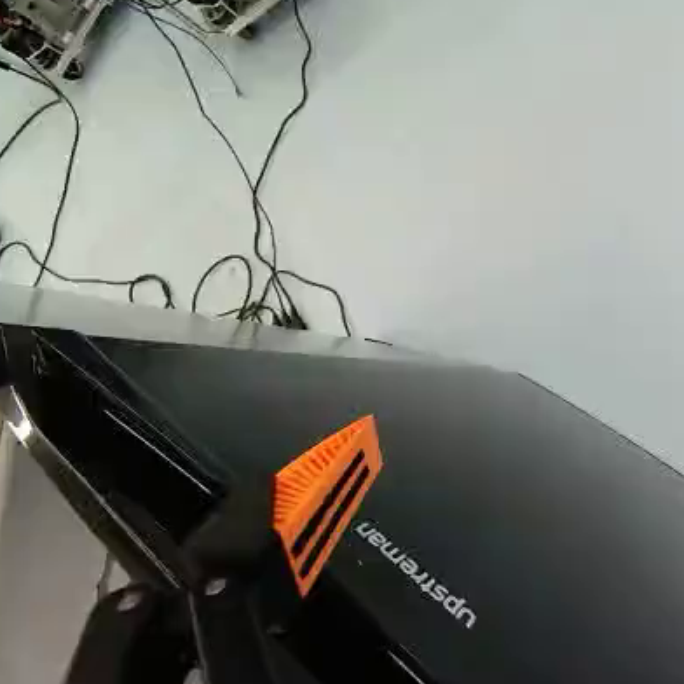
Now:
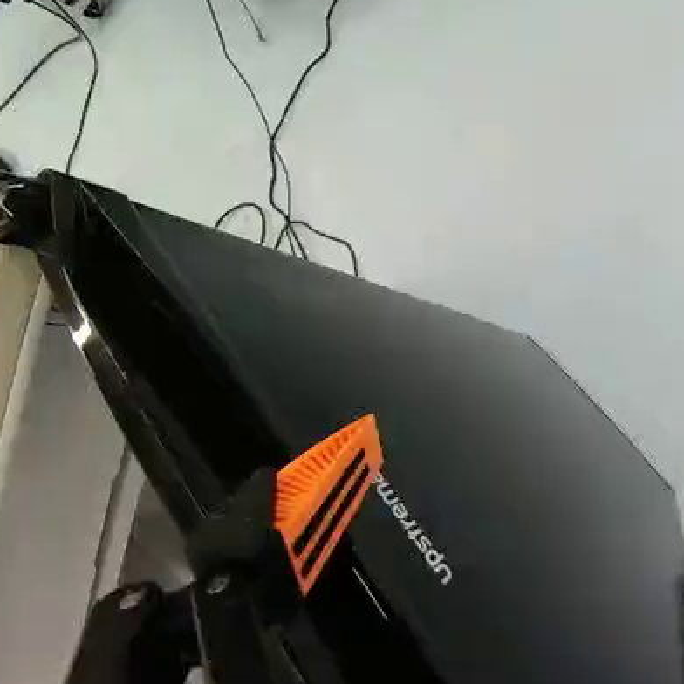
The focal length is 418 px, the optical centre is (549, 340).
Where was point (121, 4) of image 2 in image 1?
[99, 64]
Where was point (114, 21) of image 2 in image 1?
[93, 82]
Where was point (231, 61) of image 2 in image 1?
[208, 119]
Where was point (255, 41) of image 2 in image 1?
[232, 96]
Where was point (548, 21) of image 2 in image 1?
[517, 61]
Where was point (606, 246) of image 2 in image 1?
[589, 278]
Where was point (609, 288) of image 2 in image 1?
[595, 320]
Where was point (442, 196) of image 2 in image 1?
[424, 238]
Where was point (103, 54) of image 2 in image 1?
[84, 114]
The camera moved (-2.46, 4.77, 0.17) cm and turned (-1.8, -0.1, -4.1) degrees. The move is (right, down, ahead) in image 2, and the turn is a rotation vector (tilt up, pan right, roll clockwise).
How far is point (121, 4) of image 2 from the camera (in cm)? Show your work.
Same point in image 1: (99, 64)
Lens distortion: too large to triangulate
Depth ≈ 145.8 cm
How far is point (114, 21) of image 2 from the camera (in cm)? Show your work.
Same point in image 1: (93, 82)
Lens distortion: too large to triangulate
Depth ≈ 145.8 cm
